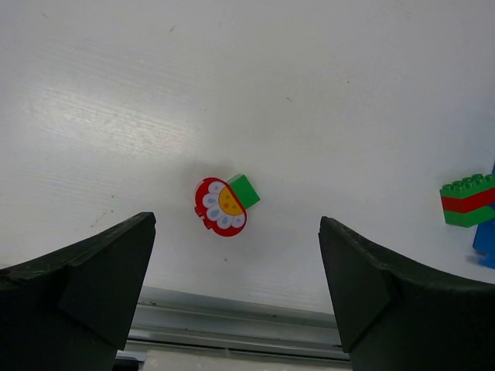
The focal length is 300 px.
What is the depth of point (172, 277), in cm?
33.3
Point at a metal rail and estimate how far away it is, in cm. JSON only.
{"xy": [232, 325], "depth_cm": 35.6}
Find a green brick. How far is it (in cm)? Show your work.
Location: (244, 191)
Edge pixels: (235, 176), (253, 204)
Apparent span = √((253 - 235)² + (204 - 176)²) = 33 px
Real span ≈ 3.4 cm
Depth = focal length · real span / apparent span = 300 · 3.4 / 33 = 30.9 cm
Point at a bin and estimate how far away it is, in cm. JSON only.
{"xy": [487, 243], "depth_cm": 39.2}
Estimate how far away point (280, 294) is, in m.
0.36
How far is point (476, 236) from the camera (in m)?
0.41
